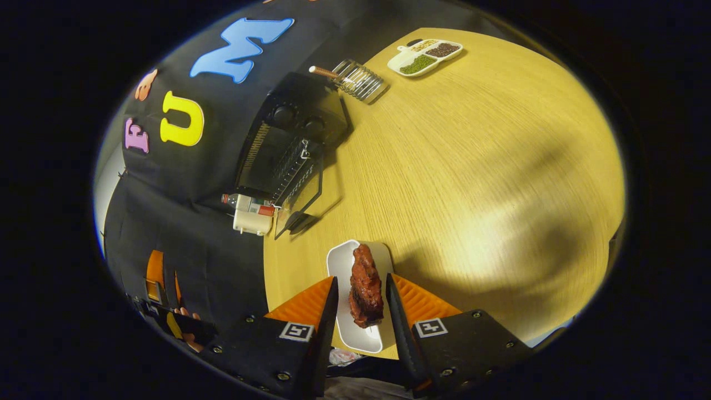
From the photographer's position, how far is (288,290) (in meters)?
0.406

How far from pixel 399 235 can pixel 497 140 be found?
15.2 centimetres

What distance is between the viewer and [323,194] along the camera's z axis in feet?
1.163

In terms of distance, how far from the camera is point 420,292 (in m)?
0.104

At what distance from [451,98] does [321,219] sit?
0.313 meters

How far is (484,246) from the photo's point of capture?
11.2 cm

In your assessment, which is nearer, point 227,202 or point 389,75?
point 389,75

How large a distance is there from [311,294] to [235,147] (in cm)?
82.1

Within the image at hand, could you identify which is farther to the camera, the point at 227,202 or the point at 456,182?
the point at 227,202

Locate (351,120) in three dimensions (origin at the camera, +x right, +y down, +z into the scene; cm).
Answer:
(-1.1, -20.2, 34.4)

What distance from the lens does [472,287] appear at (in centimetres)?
10.7

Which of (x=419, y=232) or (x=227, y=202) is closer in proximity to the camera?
(x=419, y=232)

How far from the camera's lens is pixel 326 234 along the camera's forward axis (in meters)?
0.308

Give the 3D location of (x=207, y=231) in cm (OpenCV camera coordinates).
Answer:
(-104.0, 22.0, 90.2)

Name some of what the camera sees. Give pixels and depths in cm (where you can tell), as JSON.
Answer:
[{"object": "wooden handle", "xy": [322, 72], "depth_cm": 20.1}, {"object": "oven", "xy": [289, 133]}, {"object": "white oblong plate", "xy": [341, 266]}]

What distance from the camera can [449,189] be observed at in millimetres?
152

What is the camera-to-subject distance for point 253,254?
3.867ft

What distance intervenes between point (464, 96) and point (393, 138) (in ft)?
0.403
